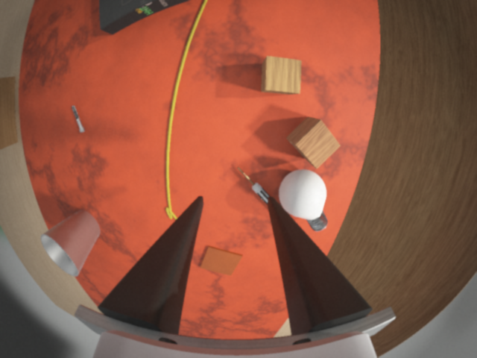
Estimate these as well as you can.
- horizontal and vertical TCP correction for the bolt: left by 0.23 meters, then up by 0.06 meters
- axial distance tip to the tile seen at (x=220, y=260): 0.10 meters
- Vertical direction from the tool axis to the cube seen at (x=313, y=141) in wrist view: up
